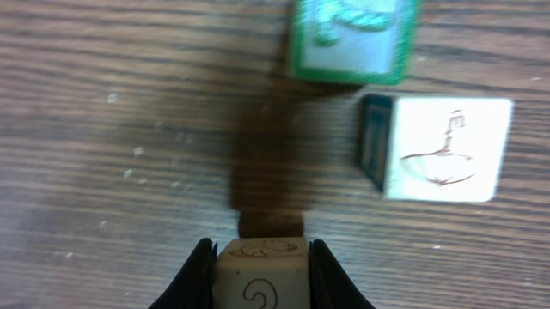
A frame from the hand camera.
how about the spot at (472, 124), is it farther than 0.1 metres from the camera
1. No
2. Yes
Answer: 1
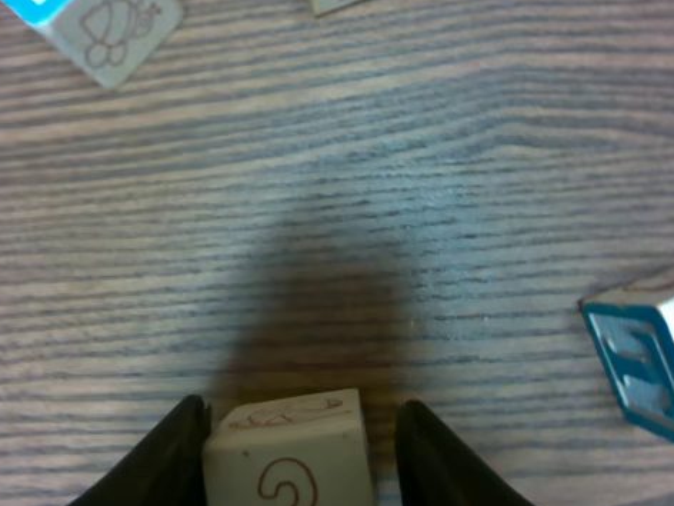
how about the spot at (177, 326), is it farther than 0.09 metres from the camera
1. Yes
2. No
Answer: 1
